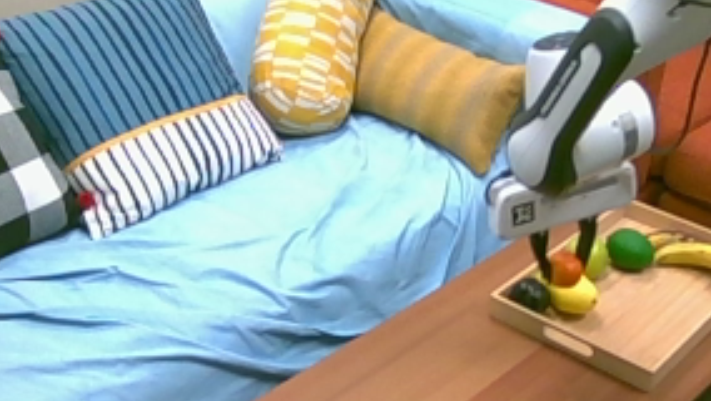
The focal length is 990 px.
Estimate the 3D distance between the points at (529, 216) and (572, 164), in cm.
21.6
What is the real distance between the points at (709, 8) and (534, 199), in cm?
39.1
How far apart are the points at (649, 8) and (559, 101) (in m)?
0.138
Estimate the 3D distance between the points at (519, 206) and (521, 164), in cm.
16.8
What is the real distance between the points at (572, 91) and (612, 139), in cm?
10.5
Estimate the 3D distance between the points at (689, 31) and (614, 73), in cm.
7.9
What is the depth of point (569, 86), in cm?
100.7
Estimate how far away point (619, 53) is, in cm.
94.7
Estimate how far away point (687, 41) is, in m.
0.946
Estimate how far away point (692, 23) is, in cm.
92.5
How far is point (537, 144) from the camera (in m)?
1.067
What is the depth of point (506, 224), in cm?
126.2
